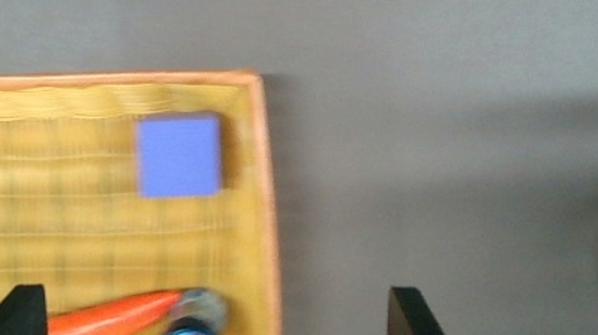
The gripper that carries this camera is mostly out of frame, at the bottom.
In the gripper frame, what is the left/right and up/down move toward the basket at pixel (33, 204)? left by 7.3 inches, then down by 2.3 inches
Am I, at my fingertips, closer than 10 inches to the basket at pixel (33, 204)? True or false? false
